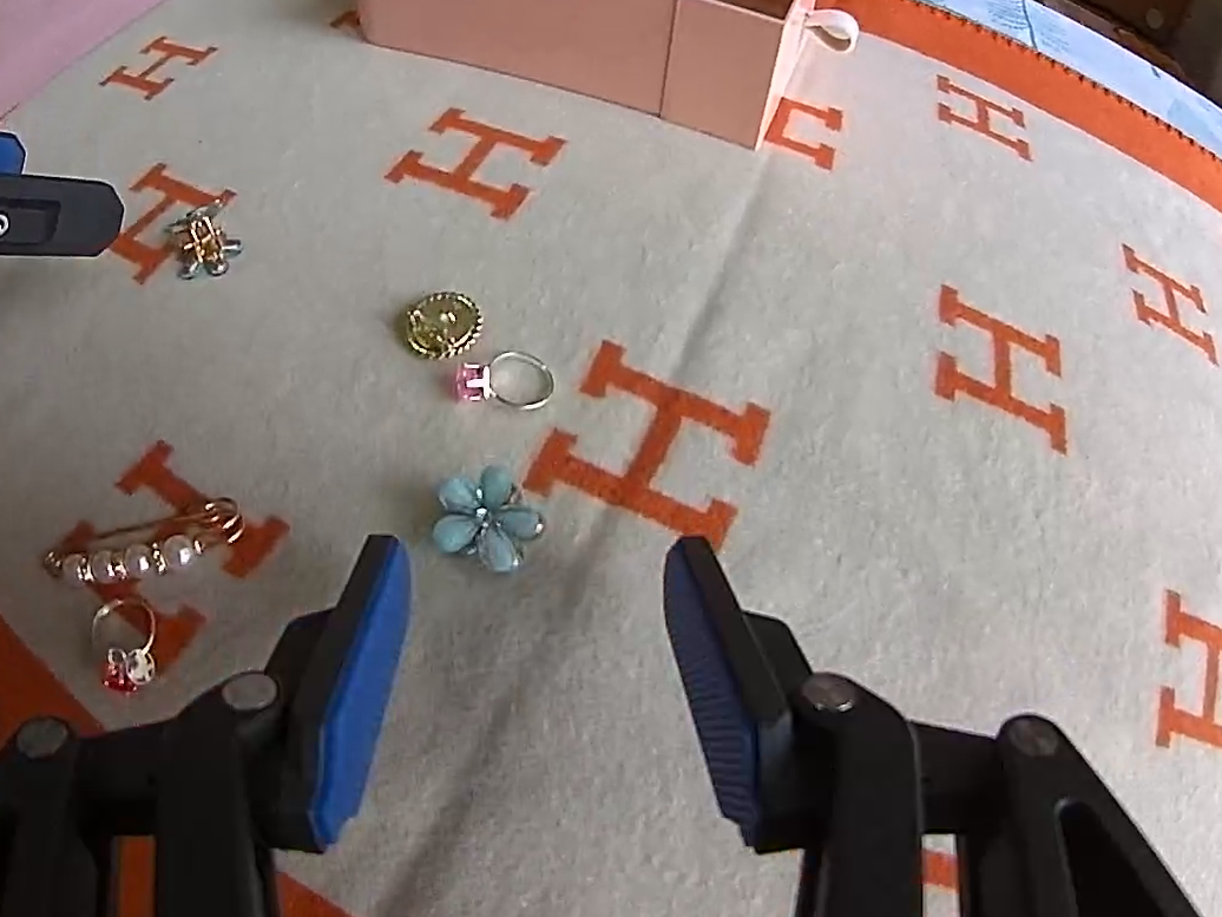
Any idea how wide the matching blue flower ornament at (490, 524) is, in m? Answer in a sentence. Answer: The matching blue flower ornament at (490, 524) measures 0.021 m across.
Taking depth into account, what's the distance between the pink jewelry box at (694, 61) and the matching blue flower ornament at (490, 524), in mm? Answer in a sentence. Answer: The pink jewelry box at (694, 61) and the matching blue flower ornament at (490, 524) are 161 mm apart.
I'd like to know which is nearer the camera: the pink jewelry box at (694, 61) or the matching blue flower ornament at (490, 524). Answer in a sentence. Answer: Between the pink jewelry box at (694, 61) and the matching blue flower ornament at (490, 524), the lens is nearest to the matching blue flower ornament.
